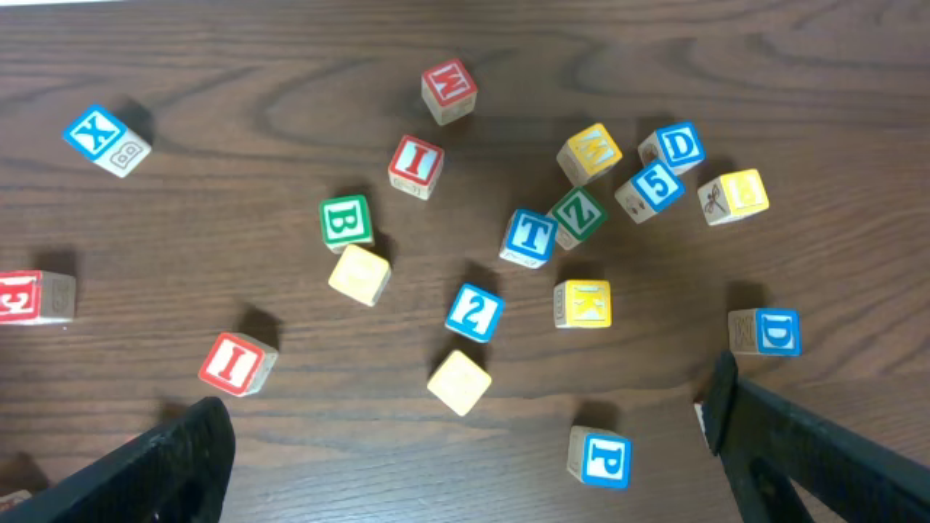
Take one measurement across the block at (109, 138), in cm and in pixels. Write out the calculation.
Physical span ≈ 3.2 cm
Edge pixels: (92, 160), (123, 122)
Span in the image = sqrt((123 - 92)^2 + (160 - 122)^2) = 49 px
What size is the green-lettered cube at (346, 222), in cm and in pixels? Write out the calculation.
Physical span ≈ 3.2 cm
Edge pixels: (321, 228), (369, 218)
Span in the image = sqrt((369 - 321)^2 + (228 - 218)^2) = 49 px
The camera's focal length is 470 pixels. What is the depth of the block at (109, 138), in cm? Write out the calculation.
Depth = focal length * physical span / span in the image = 470 * 3.2 / 49 = 30.7 cm
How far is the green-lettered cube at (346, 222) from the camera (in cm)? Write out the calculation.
Depth = focal length * physical span / span in the image = 470 * 3.2 / 49 = 30.7 cm
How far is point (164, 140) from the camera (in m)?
0.341
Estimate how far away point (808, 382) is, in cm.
34.4
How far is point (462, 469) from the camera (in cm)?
31.4
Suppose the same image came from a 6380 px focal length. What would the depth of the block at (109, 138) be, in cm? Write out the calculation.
Depth = focal length * physical span / span in the image = 6380 * 3.2 / 49 = 416.7 cm
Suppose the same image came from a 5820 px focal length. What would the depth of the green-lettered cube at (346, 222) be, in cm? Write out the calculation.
Depth = focal length * physical span / span in the image = 5820 * 3.2 / 49 = 380.1 cm
